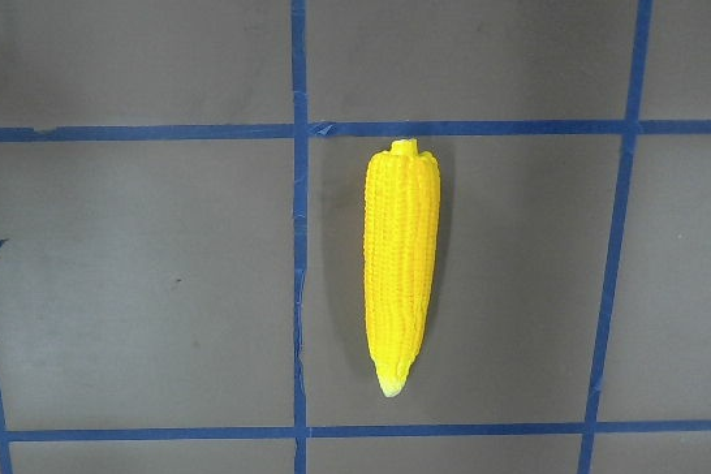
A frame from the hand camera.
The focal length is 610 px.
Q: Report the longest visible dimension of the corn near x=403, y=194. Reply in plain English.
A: Around 7.2 in, longest side.
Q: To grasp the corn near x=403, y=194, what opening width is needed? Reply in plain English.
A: roughly 1.8 in
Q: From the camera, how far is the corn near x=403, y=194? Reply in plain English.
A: Roughly 15.6 in.
